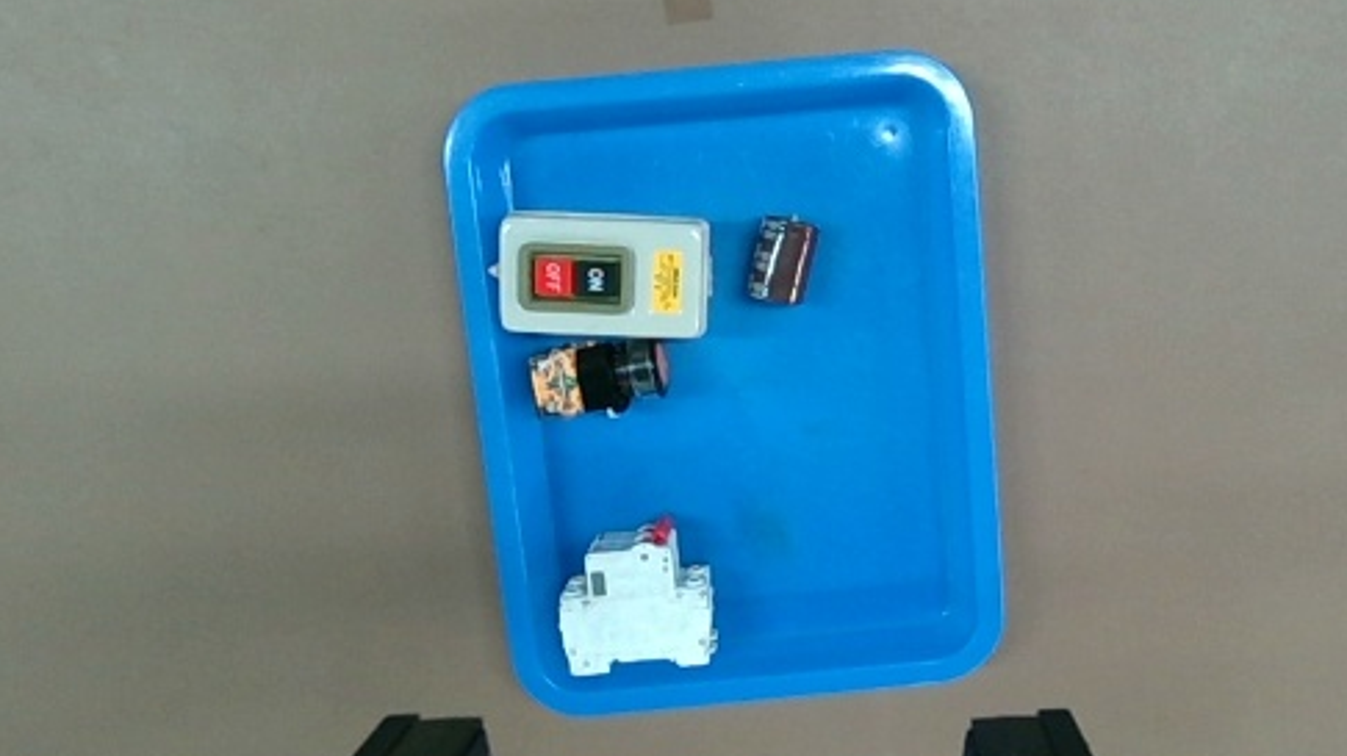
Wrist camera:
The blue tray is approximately 26.2 cm in width.
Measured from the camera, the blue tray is 58.5 cm away.
